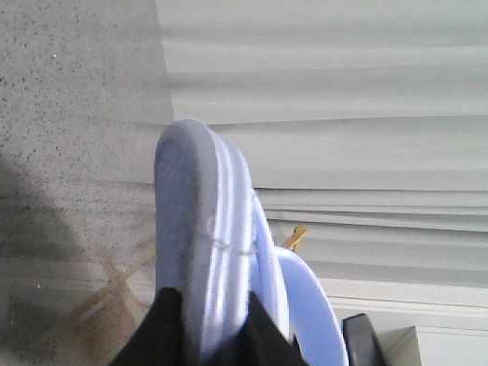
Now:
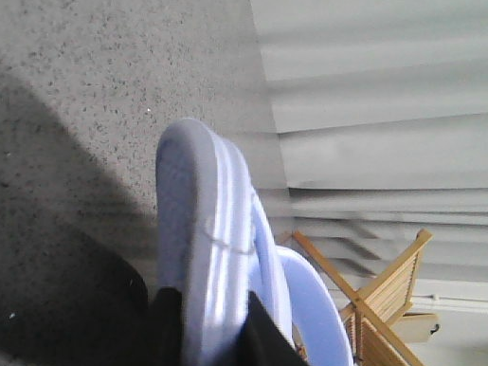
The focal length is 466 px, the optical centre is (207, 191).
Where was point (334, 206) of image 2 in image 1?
hidden
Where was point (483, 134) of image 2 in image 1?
[349, 139]
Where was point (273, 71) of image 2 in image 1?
[174, 64]
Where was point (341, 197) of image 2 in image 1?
hidden
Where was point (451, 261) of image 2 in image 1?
[324, 258]
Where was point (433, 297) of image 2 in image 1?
hidden
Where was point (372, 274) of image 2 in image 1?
hidden
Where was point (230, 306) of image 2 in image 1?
moved
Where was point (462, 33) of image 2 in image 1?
[333, 46]
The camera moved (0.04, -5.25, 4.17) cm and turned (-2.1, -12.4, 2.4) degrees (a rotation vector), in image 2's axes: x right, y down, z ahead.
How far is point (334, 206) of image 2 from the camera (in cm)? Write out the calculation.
Same point in image 1: hidden, so can't triangulate
Depth ≈ 102.9 cm
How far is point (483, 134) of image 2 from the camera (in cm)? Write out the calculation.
Same point in image 1: (349, 139)
Lens distortion: small
Without the rotation = (349, 139) rotated by (2.1, 12.4, -2.4) degrees = (467, 107)
Parallax in y = 107 - 134 = -27 px
Pixels from centre = 107 - 191 = -84 px
Depth = (focal length × move down - pixels from centre × move ahead) / parallax = (466 × (-5.25) - (-84) × 4.17) / (-27) = (-2446.5 - (-350.28)) / (-27) = -2096.22 / (-27) = 77.6 cm
